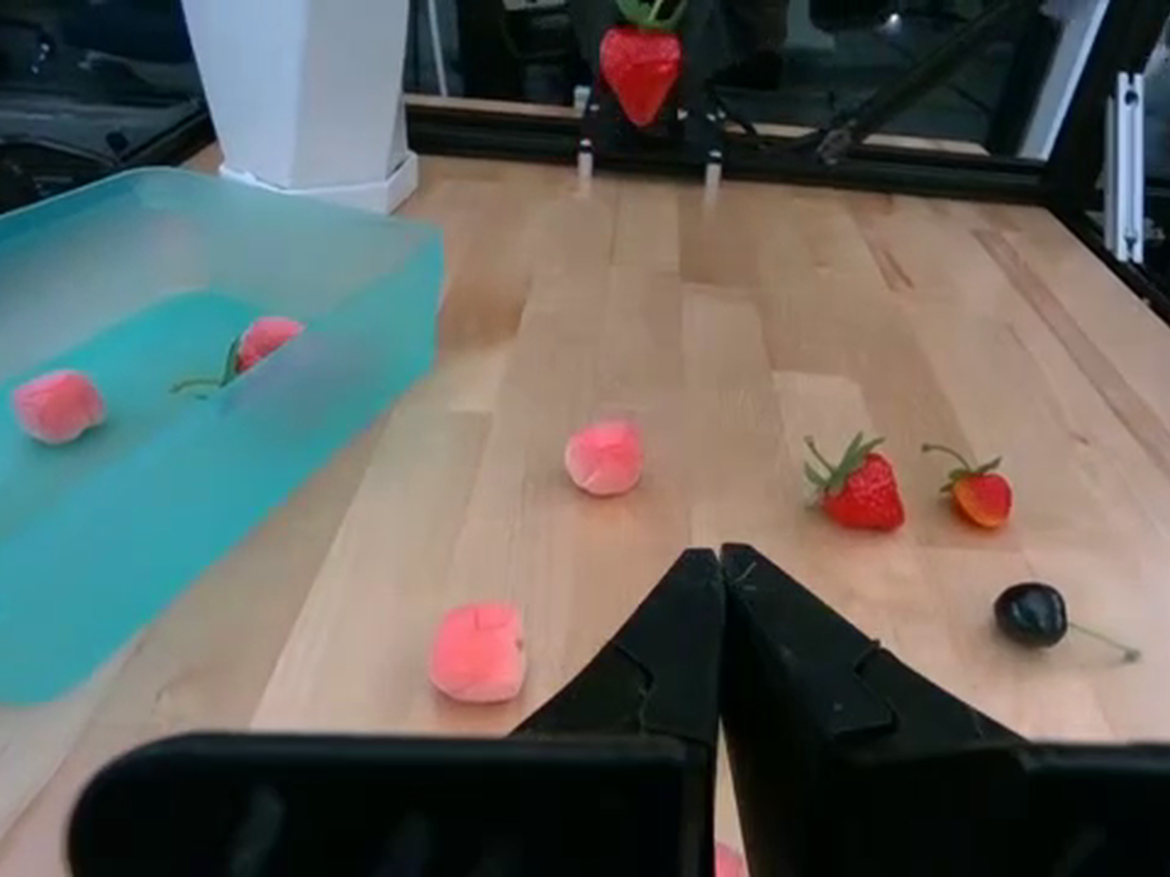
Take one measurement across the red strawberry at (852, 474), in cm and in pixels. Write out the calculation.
True span ~ 3.5 cm
Edge pixels: (850, 445), (857, 527)
Apparent span = sqrt((857 - 850)**2 + (527 - 445)**2) = 82 px
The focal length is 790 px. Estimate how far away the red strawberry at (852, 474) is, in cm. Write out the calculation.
Depth = focal length * true span / apparent span = 790 * 3.5 / 82 = 33.7 cm
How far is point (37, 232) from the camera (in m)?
0.373
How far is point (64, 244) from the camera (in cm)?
38.6
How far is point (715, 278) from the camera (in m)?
0.527
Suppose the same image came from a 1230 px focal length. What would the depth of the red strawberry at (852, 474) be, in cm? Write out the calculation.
Depth = focal length * true span / apparent span = 1230 * 3.5 / 82 = 52.5 cm
